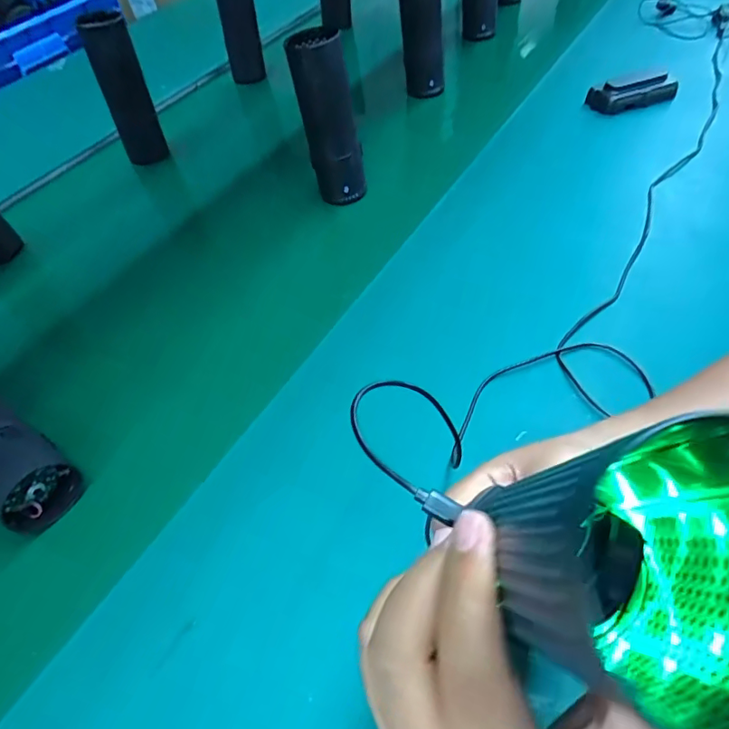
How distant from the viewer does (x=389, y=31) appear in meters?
1.216

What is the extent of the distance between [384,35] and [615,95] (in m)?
0.782

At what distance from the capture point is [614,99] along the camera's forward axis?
25.69 inches

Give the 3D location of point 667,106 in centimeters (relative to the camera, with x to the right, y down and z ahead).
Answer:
(37.9, -32.3, 64.8)

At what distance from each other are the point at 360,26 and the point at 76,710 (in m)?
1.366

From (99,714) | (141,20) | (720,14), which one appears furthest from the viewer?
(141,20)

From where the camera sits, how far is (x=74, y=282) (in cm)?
66.1

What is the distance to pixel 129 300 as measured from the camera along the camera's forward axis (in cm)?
70.9

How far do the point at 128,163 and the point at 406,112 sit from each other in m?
0.476

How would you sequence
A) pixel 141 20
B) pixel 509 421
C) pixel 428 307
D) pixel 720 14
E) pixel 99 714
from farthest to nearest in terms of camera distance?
pixel 141 20, pixel 720 14, pixel 428 307, pixel 509 421, pixel 99 714

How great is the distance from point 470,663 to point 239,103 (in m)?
0.916

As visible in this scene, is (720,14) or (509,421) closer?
(509,421)

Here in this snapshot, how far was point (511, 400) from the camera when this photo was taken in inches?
15.80

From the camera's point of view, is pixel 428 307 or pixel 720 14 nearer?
pixel 428 307

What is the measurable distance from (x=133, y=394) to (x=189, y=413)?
0.259ft

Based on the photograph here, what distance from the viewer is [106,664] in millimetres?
317

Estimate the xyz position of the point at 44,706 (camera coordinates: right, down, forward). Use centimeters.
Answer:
(-19.1, 20.4, 30.9)

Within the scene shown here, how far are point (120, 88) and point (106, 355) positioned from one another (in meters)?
0.330

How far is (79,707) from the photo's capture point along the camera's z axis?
1.002ft

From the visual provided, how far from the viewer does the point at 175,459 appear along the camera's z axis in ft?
2.249

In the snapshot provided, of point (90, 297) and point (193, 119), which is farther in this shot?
point (193, 119)

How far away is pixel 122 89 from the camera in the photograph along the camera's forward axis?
63.4cm

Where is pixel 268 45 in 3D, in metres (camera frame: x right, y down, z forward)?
(-0.188, -0.623, 1.013)
